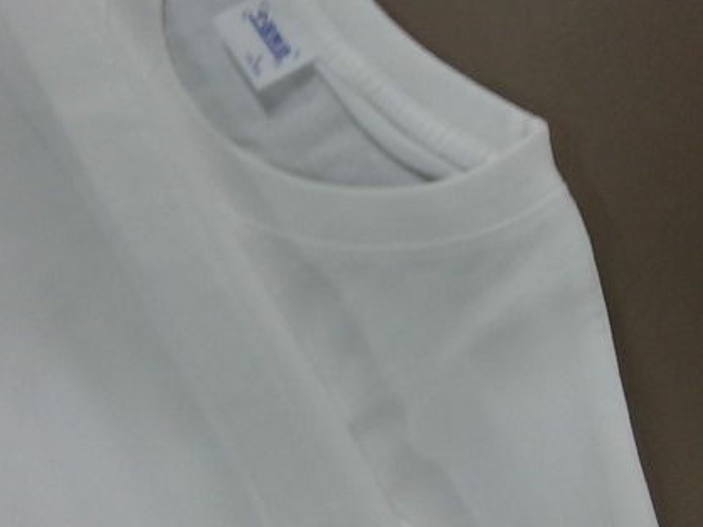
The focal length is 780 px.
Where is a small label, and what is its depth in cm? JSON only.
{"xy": [269, 53], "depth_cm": 26.6}
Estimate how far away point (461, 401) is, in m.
0.26
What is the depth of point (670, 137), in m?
0.26
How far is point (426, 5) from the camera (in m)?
0.27
